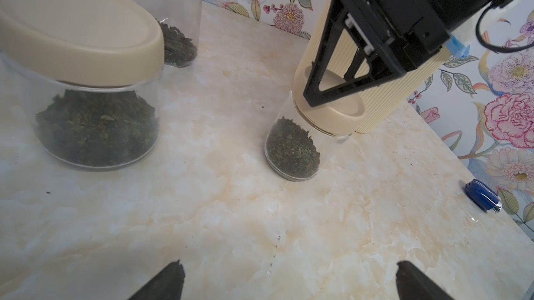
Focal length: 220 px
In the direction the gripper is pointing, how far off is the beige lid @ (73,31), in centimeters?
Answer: 7.3 centimeters
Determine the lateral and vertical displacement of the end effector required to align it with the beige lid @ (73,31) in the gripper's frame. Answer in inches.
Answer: 4.7 inches to the left, 3.5 inches up
